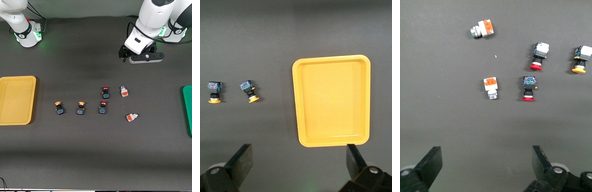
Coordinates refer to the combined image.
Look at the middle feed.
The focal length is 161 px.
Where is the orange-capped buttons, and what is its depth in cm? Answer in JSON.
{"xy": [215, 91], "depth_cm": 59.2}
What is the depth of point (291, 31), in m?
0.553
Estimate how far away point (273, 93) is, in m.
0.607
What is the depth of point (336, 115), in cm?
61.3
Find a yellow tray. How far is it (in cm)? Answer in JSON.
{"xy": [333, 100], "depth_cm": 59.9}
